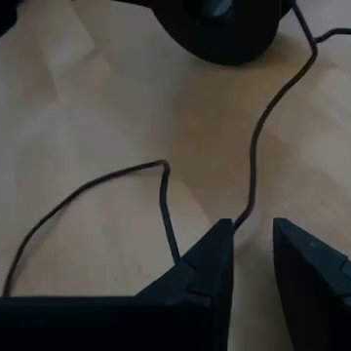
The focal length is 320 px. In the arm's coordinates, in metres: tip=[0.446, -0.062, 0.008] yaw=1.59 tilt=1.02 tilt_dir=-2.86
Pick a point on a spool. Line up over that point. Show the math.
Spool: at (219, 24)
Going straight down, the gripper lands at: (258, 238)
Offset right in the image ≈ -0.002 m
Offset up in the image ≈ 0.092 m
Image right, in the arm's axes = (cos(yaw), sin(yaw)) = (cos(1.59), sin(1.59)) = (-0.019, 1.000)
Image up, in the arm's axes = (-sin(yaw), cos(yaw)) = (-1.000, -0.019)
Move = offset right · image right + offset up · image up = -0.002 · (-0.019, 1.000) + 0.092 · (-1.000, -0.019) = (-0.092, -0.004) m
Target = tip + move = (0.446, -0.062) + (-0.092, -0.004) = (0.354, -0.066) m
Distance to move = √((-0.092)² + (-0.004)²) = 0.092 m
Lined up already (within 0.02 m)? 0.092 ≥ 0.02, so no
